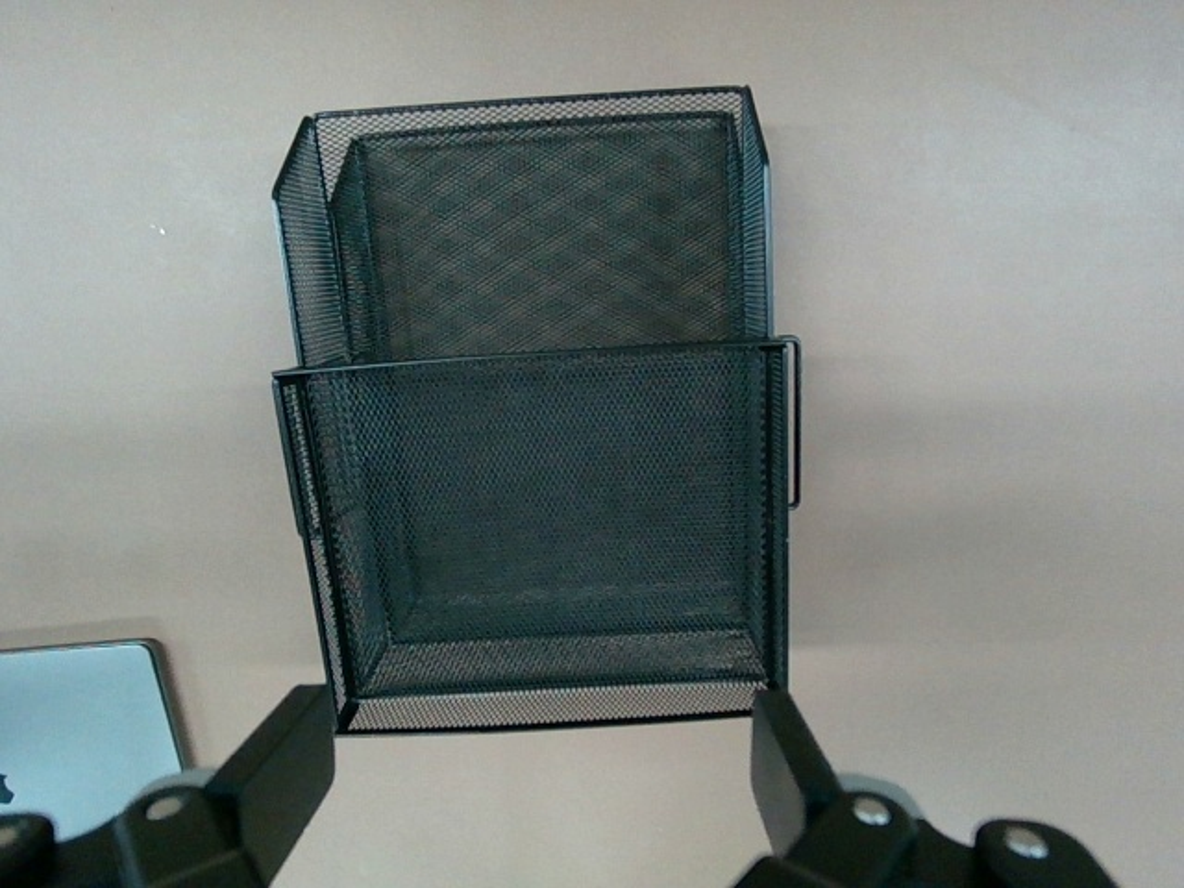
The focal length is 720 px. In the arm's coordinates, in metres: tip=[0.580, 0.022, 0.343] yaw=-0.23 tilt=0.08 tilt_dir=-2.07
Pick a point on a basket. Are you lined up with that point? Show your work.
Basket: pixel (544, 535)
Where the gripper would land: (587, 437)
Gap right in the image ≈ -0.030 m
Gap up in the image ≈ -0.072 m
Image right, in the arm's axes = (cos(yaw), sin(yaw)) = (cos(-0.23), sin(-0.23)) = (0.974, -0.228)
Image up, in the arm's axes = (-sin(yaw), cos(yaw)) = (0.228, 0.974)
Move = gap right × image right + gap up × image up = -0.030 × (0.974, -0.228) + (-0.072) × (0.228, 0.974) = (-0.046, -0.063) m
New position = tip + move = (0.580, 0.022) + (-0.046, -0.063) = (0.534, -0.041) m
Distance to move = √((-0.046)² + (-0.063)²) = 0.078 m
Lined up (within 0.02 m)? 0.078 ≥ 0.02, so no
